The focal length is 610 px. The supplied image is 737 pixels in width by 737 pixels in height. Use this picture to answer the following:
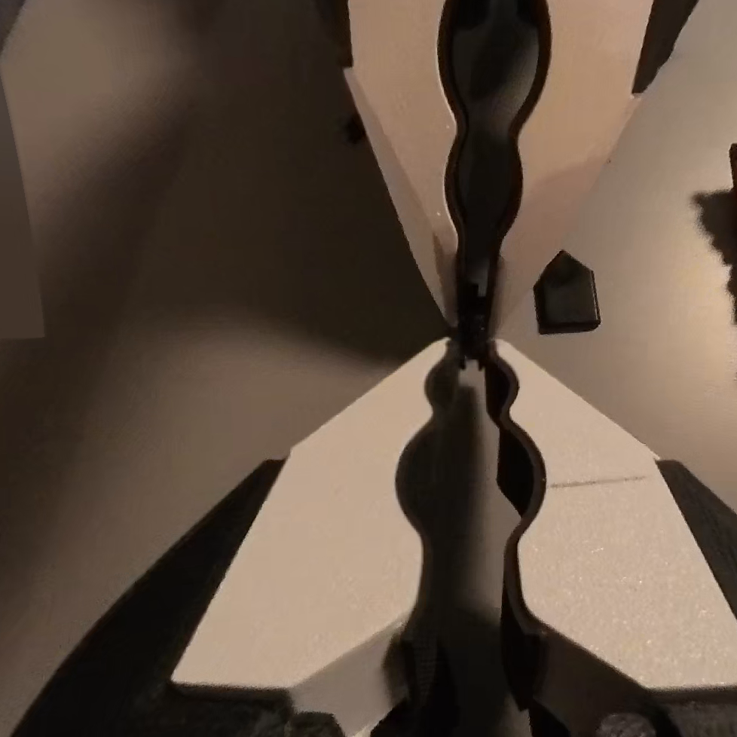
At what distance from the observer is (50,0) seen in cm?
23.7

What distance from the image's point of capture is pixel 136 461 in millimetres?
167

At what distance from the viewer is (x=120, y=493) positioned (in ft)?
0.540

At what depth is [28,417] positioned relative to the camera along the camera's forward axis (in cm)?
17.7

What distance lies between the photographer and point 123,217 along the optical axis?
7.77 inches

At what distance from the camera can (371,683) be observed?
2.68 inches

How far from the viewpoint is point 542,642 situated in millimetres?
65

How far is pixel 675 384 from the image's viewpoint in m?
0.149

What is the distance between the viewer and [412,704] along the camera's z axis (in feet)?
0.427
